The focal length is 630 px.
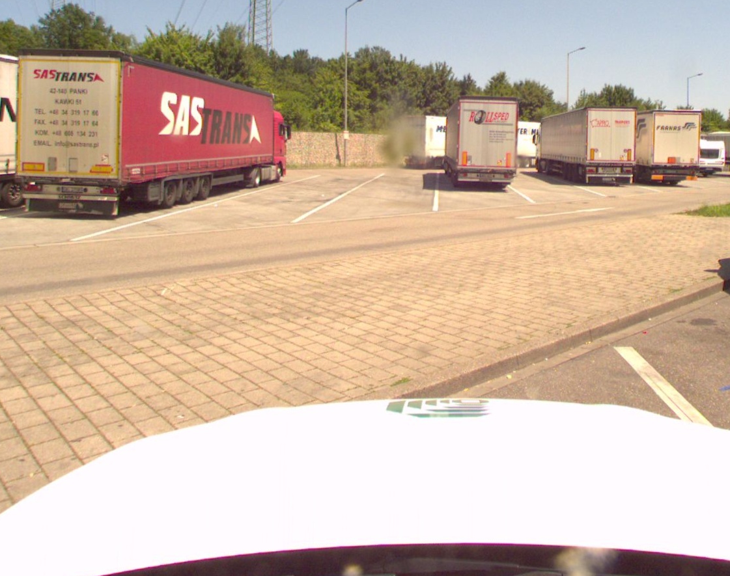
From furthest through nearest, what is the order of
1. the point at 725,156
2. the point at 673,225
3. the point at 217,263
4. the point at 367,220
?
the point at 725,156 > the point at 367,220 > the point at 673,225 > the point at 217,263

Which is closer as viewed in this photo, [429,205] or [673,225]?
[673,225]

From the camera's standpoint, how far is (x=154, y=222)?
1562 centimetres

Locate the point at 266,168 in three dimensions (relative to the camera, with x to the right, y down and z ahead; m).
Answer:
(-4.22, -5.12, 27.57)

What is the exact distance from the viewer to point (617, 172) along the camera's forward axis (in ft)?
99.8

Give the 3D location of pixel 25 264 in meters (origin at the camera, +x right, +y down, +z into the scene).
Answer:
(-4.93, -0.41, 9.96)

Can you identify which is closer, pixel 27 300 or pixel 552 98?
pixel 27 300

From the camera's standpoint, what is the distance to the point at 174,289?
704 centimetres

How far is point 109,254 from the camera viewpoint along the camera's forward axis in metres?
10.9

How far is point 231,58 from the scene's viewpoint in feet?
147

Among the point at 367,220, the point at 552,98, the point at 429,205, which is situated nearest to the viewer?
the point at 367,220

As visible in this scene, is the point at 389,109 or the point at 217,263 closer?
the point at 217,263

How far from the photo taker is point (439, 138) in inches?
1851

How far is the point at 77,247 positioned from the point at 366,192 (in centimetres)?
1446

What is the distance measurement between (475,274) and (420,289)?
1022mm

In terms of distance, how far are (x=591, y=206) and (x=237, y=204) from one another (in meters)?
11.2

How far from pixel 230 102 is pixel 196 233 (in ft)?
33.4

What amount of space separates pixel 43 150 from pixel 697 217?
15.4 meters

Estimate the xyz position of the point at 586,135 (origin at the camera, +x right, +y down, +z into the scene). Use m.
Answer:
(11.10, -7.38, 29.84)

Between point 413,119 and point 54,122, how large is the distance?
113ft

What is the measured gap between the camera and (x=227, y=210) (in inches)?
723

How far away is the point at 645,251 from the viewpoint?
911cm

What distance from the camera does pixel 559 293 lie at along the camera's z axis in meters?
6.69
